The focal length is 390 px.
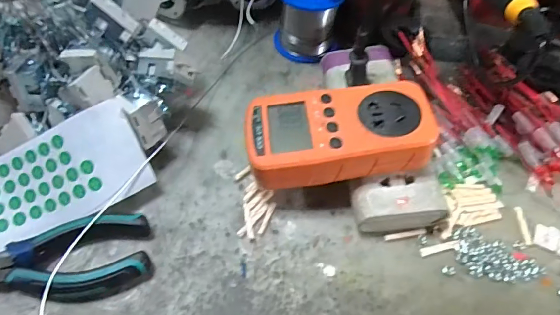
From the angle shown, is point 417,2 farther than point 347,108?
Yes

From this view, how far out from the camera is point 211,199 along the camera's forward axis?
0.997ft

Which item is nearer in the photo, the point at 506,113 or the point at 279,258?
the point at 279,258

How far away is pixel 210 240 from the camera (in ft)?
0.930

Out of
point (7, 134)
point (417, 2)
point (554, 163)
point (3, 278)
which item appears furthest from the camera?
point (417, 2)

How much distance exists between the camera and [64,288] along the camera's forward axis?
0.246 m

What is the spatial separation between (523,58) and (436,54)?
76 mm

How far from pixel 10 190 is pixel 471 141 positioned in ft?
1.186

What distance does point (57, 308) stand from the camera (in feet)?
0.822

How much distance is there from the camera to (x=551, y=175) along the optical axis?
0.328 meters

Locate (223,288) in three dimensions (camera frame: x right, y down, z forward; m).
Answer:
(-0.038, 0.089, 0.264)

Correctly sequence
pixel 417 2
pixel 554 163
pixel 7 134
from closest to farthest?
pixel 7 134 → pixel 554 163 → pixel 417 2

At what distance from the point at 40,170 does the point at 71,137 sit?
3.8cm

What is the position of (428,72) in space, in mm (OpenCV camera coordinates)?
(133, -77, 363)

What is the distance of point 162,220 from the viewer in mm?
291

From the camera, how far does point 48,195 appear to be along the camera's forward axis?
279mm

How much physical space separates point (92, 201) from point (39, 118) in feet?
0.280

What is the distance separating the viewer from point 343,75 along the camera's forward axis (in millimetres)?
350

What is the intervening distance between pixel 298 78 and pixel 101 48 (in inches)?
7.16

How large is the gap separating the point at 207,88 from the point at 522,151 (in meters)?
0.277

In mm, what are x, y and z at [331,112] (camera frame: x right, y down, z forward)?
(36, -32, 282)

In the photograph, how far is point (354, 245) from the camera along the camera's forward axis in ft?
0.947

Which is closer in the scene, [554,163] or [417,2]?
[554,163]
